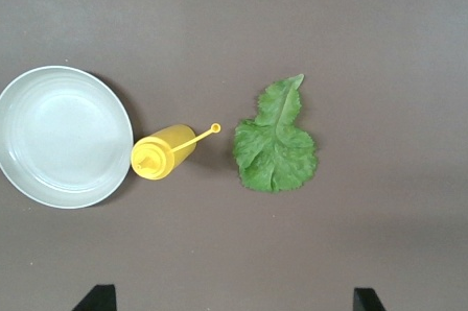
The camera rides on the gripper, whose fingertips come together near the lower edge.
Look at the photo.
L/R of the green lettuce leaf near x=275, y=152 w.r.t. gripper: right
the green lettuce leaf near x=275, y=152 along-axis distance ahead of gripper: 0.397 m
